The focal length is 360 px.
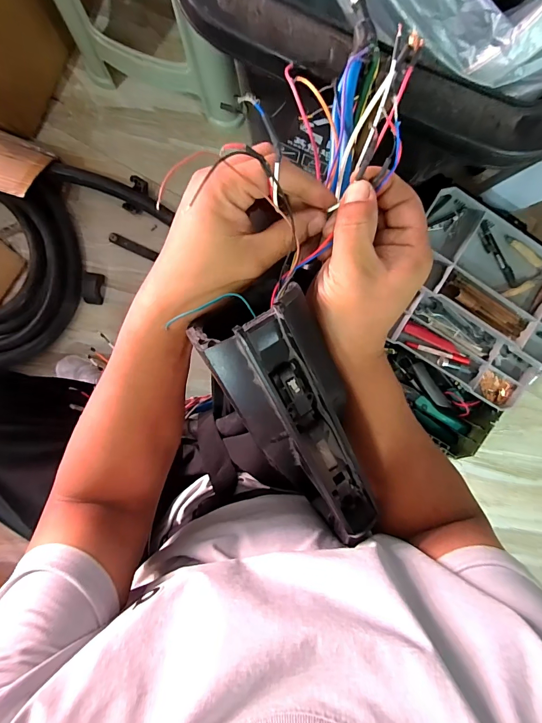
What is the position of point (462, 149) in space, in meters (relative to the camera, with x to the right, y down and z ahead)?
(0.172, -0.190, 0.320)

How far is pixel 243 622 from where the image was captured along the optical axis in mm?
195

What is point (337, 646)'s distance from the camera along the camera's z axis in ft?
0.60

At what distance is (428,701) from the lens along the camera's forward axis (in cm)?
16.4

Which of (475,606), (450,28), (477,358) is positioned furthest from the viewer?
(477,358)

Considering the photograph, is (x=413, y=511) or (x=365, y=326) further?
(x=413, y=511)

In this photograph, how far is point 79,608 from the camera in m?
0.22

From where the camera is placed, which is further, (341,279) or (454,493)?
(454,493)

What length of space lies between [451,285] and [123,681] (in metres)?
0.70

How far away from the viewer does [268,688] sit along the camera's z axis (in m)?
0.17

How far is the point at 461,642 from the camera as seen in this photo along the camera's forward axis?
196 millimetres

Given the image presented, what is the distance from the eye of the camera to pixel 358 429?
280 mm

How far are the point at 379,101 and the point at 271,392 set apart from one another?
229 millimetres

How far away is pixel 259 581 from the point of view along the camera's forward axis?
0.24m

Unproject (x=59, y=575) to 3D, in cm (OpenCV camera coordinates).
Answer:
(-13.8, 13.9, 23.2)

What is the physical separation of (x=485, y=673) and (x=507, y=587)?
68 millimetres

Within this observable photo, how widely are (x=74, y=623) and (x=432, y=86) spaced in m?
0.48

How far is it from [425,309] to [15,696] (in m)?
0.76

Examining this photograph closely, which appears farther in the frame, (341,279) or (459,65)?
(459,65)

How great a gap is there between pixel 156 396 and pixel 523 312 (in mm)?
691

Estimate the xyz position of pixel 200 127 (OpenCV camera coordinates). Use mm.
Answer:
(-156, -517, 789)

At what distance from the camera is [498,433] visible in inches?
35.44

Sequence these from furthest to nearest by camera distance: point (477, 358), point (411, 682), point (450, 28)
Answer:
1. point (477, 358)
2. point (450, 28)
3. point (411, 682)
